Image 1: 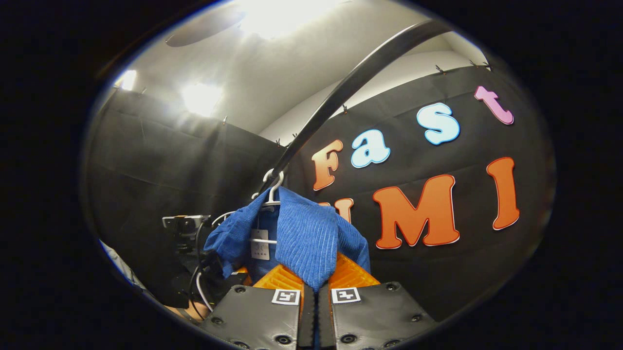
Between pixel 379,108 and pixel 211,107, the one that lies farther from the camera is pixel 211,107.
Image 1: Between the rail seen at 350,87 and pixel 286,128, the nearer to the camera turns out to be the rail seen at 350,87.
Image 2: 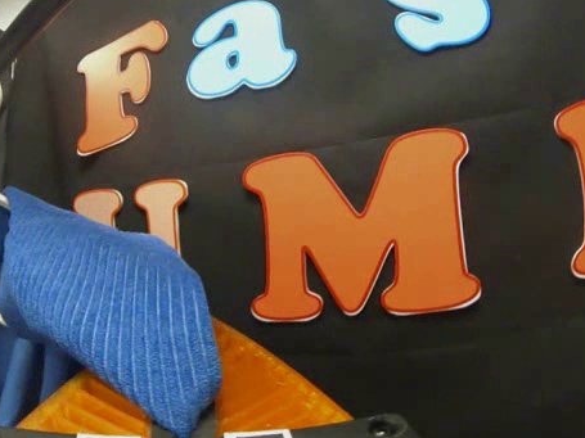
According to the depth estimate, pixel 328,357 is 68cm from the camera.
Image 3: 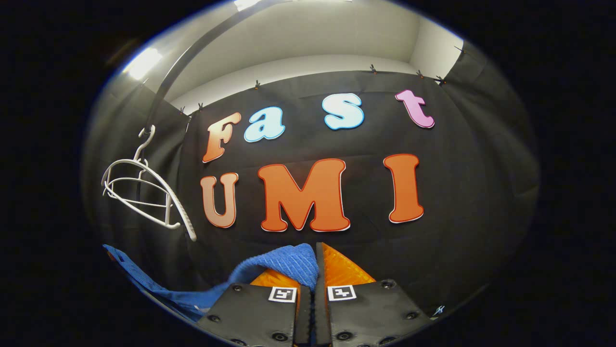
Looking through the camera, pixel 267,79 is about 106cm away.
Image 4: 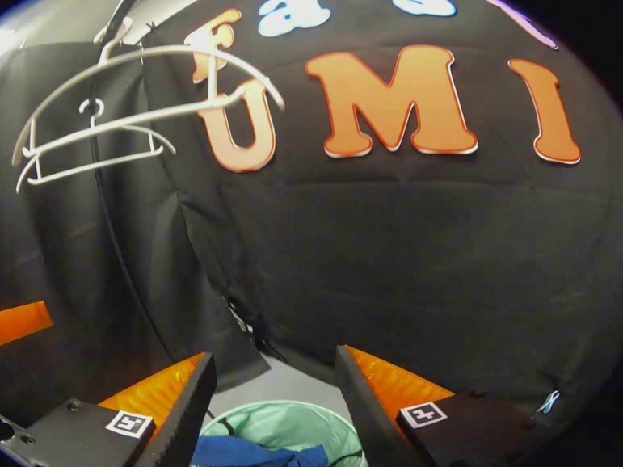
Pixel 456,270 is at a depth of 61cm.
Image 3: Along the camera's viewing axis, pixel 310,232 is 59cm out.
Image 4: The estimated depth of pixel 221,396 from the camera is 90cm.
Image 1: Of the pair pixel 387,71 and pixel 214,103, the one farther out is pixel 214,103.
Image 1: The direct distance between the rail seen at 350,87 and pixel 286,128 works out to 211cm.
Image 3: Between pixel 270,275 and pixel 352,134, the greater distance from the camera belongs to pixel 352,134.
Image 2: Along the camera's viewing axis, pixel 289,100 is 74cm out.
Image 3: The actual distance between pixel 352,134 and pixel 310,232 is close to 51cm.
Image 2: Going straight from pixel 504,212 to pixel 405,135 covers 22cm.
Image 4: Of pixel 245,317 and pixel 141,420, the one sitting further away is pixel 245,317.
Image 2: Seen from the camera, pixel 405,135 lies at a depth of 66cm.
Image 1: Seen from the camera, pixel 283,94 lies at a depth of 204cm.
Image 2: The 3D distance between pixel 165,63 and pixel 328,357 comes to 79cm.
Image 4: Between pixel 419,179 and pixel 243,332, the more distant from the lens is pixel 243,332.
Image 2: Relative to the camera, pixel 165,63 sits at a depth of 85cm.
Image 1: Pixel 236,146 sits 115cm from the camera.
